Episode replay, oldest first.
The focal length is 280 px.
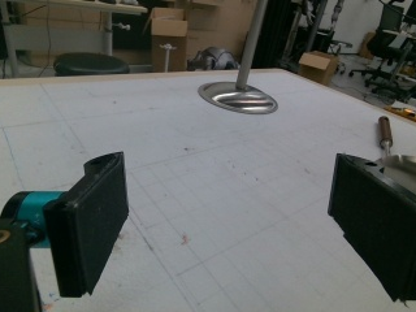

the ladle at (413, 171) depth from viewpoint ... 0.30 metres.
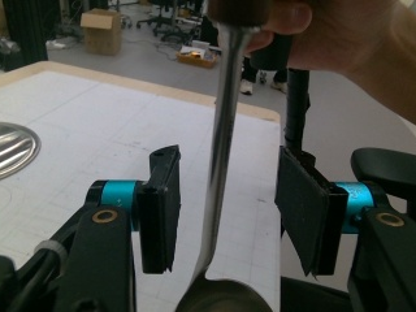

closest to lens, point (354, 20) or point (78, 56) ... Point (354, 20).
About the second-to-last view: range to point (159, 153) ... 0.32 metres.
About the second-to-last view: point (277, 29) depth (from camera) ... 2.56 metres.
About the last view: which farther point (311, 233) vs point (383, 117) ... Point (383, 117).
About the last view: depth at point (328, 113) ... 2.10 metres.
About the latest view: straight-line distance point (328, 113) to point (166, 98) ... 1.83 metres.
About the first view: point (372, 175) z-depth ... 0.08 metres.
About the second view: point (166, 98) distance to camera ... 0.56 metres.
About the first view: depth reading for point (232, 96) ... 0.49 metres.
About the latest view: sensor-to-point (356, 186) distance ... 0.08 metres.
